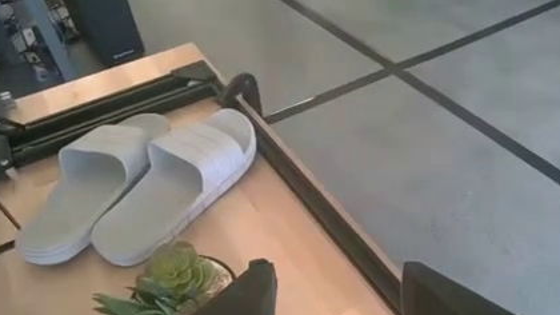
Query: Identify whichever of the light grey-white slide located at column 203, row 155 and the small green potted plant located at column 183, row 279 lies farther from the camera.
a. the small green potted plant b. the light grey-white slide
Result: b. the light grey-white slide
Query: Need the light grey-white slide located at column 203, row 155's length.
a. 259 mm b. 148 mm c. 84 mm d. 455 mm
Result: a. 259 mm
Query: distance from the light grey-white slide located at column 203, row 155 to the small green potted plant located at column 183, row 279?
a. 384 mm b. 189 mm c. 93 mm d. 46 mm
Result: b. 189 mm
